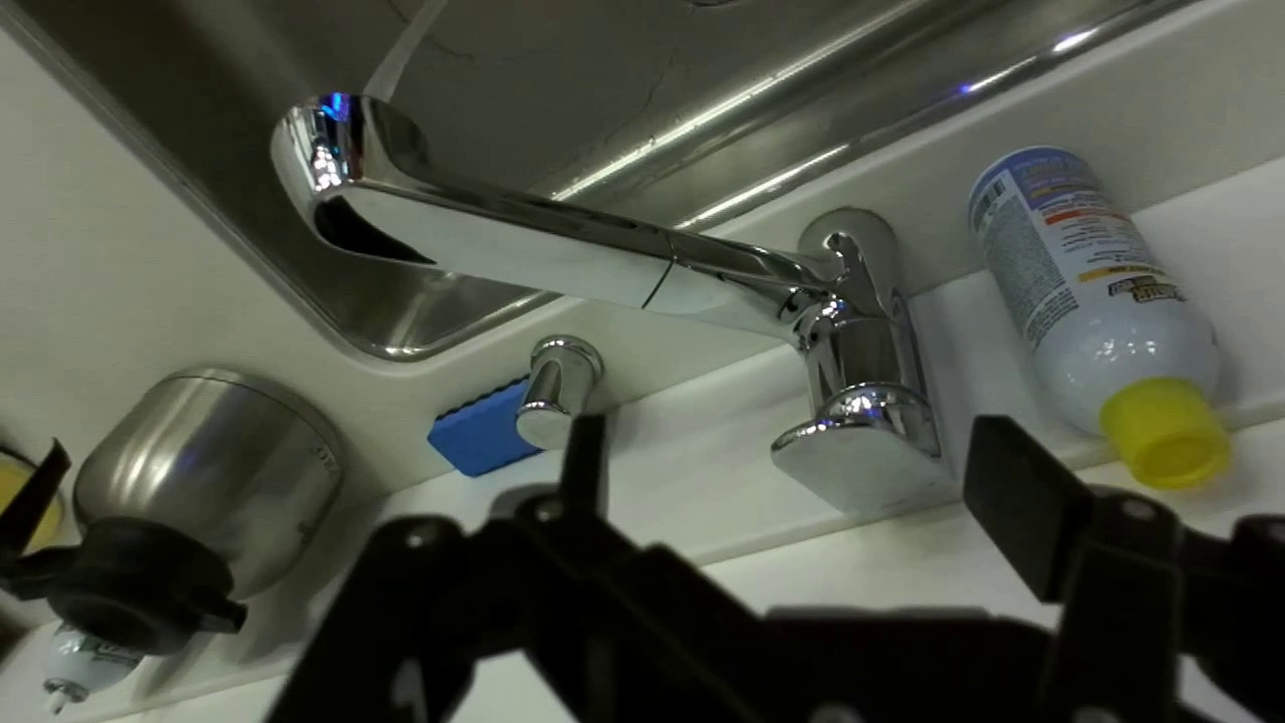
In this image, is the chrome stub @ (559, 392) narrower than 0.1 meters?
Yes.

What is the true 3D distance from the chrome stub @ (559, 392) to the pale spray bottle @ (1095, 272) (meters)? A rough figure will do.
0.31

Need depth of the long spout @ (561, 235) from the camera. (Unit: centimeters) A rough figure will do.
29

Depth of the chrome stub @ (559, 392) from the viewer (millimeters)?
482

